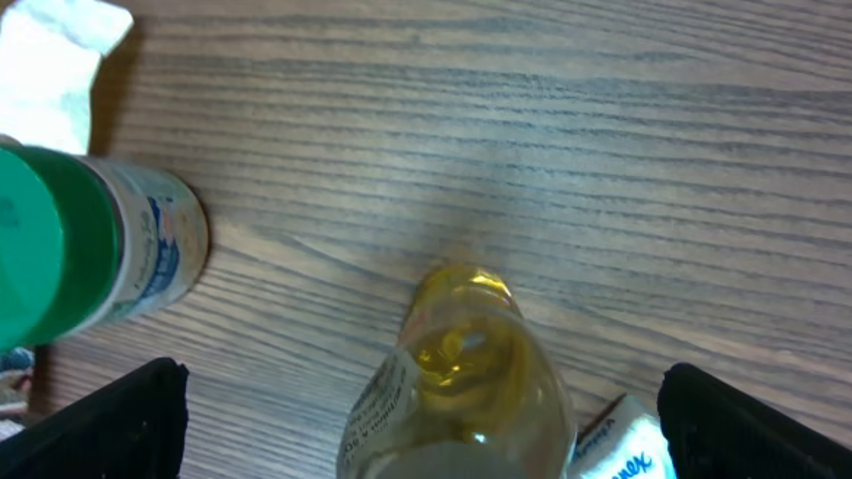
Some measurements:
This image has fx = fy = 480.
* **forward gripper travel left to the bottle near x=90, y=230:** 6 cm
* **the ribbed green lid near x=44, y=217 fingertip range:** 13 cm
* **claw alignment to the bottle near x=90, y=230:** Left: 11 cm, up: 1 cm
